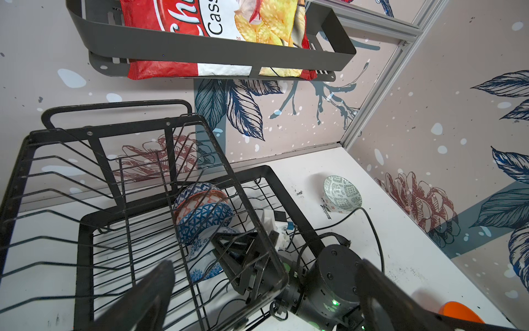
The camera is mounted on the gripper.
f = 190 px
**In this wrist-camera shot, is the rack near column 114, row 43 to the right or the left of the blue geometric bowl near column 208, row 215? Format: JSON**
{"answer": "left"}

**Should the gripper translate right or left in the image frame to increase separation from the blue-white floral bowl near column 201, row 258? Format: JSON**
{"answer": "right"}

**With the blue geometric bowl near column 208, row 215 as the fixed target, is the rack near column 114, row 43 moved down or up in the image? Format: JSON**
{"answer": "down"}

